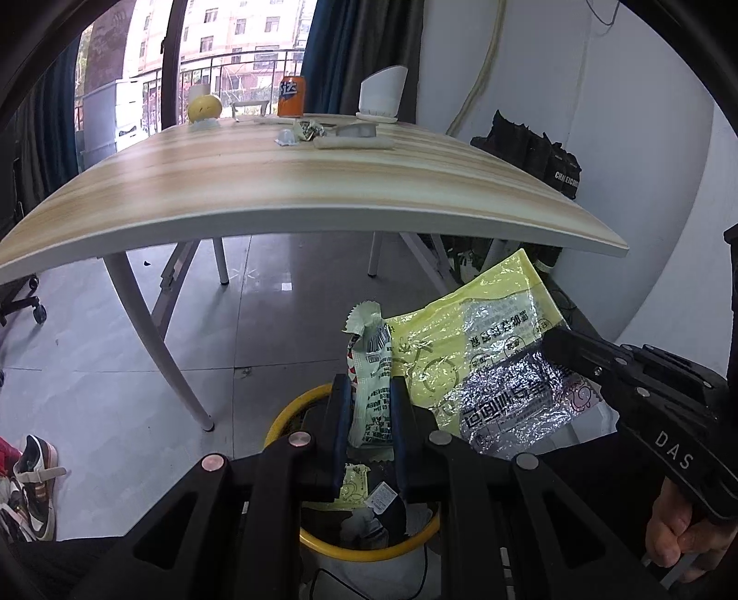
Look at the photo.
Judging by eye, the spot at pixel x=278, y=356 is 66.8 cm from the camera.
In camera coordinates, the spot at pixel x=161, y=407 has a depth of 49.7 cm.
Weighing the spot at pixel x=303, y=255 against the spot at pixel x=529, y=396 for camera distance, the nearer is the spot at pixel x=529, y=396.
The spot at pixel x=356, y=69 is at a depth of 94.8 cm.
Between the spot at pixel x=204, y=316 and the spot at pixel x=264, y=269, the greater distance from the camera belongs to the spot at pixel x=264, y=269.
The direct distance between the spot at pixel x=356, y=69 and the spot at pixel x=278, y=356 works out to 127.5 cm.
